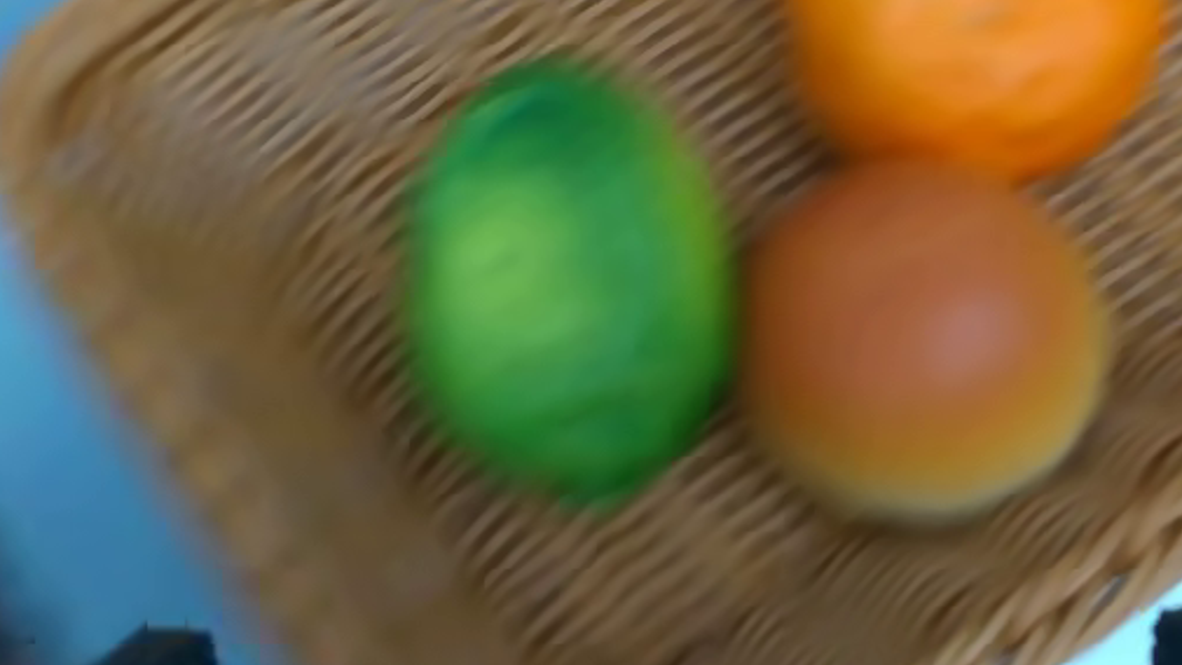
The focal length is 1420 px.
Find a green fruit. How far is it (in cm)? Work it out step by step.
Position in the image: (567, 279)
Edges: (406, 280), (729, 280)
Size in pixels = 729 − 406 = 323 px
True size ≈ 6.0 cm
Distance = focal length × true size / size in pixels = 1420 × 6.0 / 323 = 26.4 cm
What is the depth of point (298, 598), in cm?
23.6
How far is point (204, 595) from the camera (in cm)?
28.7
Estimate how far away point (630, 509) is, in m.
0.291
